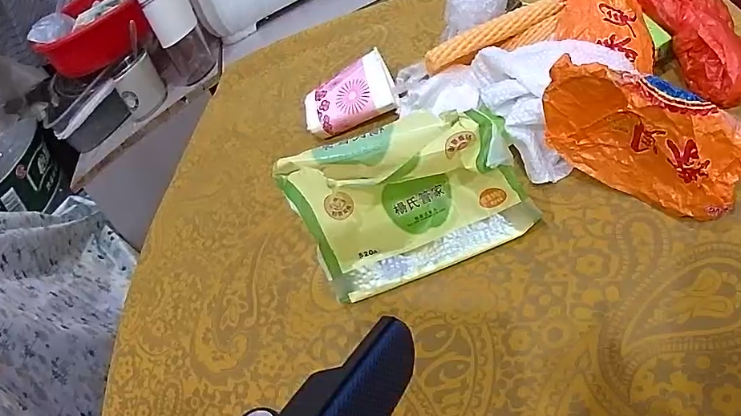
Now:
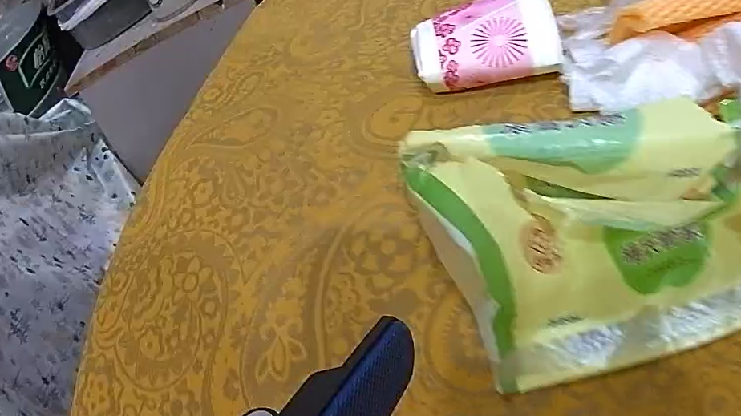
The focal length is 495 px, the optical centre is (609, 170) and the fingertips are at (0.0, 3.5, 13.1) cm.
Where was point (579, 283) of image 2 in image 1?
[365, 227]
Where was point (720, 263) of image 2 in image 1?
[460, 209]
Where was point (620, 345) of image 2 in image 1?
[406, 267]
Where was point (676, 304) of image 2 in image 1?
[437, 238]
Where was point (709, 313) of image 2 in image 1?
[460, 241]
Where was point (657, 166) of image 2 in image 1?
[406, 153]
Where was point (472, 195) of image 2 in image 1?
[303, 186]
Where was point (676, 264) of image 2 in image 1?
[432, 212]
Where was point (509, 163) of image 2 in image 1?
[327, 167]
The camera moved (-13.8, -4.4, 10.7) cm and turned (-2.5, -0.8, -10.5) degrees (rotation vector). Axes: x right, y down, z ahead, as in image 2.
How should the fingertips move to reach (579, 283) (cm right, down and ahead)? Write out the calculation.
In image 1: (365, 227)
Lens distortion: too large to triangulate
Depth by eye ~ 17.5 cm
Right of the camera = (x - centre x) * depth / focal length = (579 - 609) * 17.5 / 495 = -1.1 cm
Down from the camera = (y - centre y) * depth / focal length = (283 - 170) * 17.5 / 495 = 4.0 cm
Offset = (right, down, depth) - fingertips = (-1.1, 4.0, 17.5) - (0.0, 3.5, 13.1) = (-1.1, 0.5, 4.4) cm
Between the fingers? no
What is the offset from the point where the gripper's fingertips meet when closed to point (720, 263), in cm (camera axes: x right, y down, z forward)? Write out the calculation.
In image 1: (460, 209)
Lens distortion: small
Corrected for the turn = (460, 209) rotated by (2.5, 0.8, 10.5) degrees = (465, 160)
Parallax in x = 465 - 720 = -255 px
Pixels from centre = 465 - 609 = -144 px
Depth = (focal length * move right - pixels from centre * move ahead) / parallax = (495 * (-13.8) - (-144) * 10.7) / (-255) = (-6831 - (-1540.8)) / (-255) = -5290.2 / (-255) = 20.7 cm
Right of the camera ~ 4.8 cm
Down from the camera ~ 4.0 cm
Offset = (right, down, depth) - fingertips = (4.8, 4.0, 20.7) - (0.0, 3.5, 13.1) = (4.8, 0.5, 7.6) cm
Between the fingers? no
